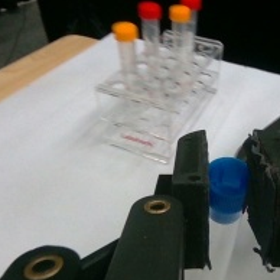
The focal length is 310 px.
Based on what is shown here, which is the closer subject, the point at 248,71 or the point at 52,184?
the point at 52,184

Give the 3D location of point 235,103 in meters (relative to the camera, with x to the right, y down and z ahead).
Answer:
(0.129, -0.050, 0.409)

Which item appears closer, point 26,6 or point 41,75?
point 41,75

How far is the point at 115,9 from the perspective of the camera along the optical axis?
1298mm

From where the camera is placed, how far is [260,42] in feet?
2.789

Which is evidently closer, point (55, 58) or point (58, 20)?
point (55, 58)

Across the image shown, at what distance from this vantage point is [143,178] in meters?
0.321

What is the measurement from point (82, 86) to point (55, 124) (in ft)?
0.287

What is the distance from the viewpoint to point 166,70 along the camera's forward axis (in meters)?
0.349

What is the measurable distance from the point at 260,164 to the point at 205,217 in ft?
0.075

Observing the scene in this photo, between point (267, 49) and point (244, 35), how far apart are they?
0.267 feet

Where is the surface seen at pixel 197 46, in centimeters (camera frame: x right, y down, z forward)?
(7.2, -11.7, 39.1)

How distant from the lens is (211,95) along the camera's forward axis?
1.400 feet

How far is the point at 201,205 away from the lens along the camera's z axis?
0.076m

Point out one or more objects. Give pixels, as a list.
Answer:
- clear plastic tube (226, 193)

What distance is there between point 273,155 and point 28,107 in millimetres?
388

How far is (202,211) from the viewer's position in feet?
0.252

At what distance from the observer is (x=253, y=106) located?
403 millimetres
